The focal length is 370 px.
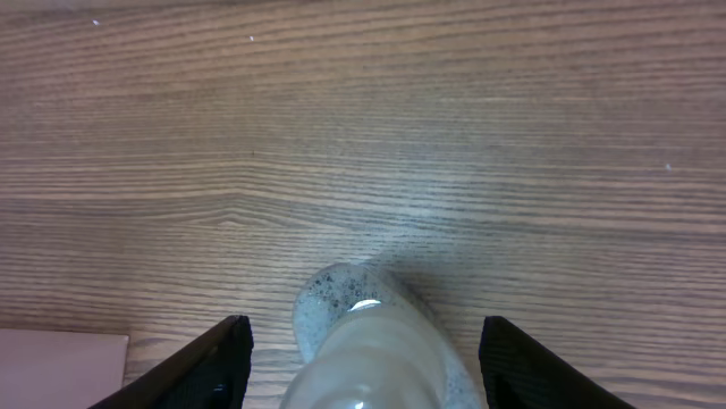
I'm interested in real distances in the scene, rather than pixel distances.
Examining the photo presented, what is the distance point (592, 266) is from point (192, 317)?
262 millimetres

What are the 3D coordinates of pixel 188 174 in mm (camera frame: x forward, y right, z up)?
(270, -126, 21)

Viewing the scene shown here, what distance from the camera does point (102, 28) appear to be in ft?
0.997

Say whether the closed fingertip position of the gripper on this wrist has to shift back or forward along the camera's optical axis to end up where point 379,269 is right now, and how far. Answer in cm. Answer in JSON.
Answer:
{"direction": "forward", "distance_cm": 14.5}

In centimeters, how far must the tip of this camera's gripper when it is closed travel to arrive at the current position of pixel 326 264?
15.2

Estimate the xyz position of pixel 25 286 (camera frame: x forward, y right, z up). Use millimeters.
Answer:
(271, -248, -62)

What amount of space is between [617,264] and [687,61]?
0.143m

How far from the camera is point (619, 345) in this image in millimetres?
214

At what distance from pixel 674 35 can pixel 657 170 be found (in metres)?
0.095

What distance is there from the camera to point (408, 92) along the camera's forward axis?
10.20 inches

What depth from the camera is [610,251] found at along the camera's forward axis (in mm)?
224

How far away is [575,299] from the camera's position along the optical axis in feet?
0.729

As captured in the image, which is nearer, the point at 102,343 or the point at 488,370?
the point at 488,370

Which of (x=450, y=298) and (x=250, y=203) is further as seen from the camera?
(x=250, y=203)

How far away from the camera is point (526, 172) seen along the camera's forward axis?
0.785ft

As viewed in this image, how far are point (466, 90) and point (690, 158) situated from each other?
0.144 meters

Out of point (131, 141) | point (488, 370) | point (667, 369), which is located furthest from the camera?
point (131, 141)

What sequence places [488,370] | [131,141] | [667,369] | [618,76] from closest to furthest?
[488,370], [667,369], [618,76], [131,141]

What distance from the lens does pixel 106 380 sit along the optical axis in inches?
9.70

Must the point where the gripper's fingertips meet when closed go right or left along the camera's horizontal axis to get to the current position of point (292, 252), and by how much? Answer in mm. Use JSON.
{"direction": "left", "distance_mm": 46}

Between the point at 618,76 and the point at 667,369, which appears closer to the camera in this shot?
the point at 667,369

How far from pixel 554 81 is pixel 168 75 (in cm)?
28.5

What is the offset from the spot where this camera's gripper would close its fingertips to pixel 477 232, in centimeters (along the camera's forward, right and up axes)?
(14.2, 7.6, 1.6)

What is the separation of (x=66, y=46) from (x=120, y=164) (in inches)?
4.87

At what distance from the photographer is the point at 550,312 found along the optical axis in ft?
0.730

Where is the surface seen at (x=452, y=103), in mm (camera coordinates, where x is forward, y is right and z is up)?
(254, 64, 68)

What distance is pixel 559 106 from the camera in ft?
0.801
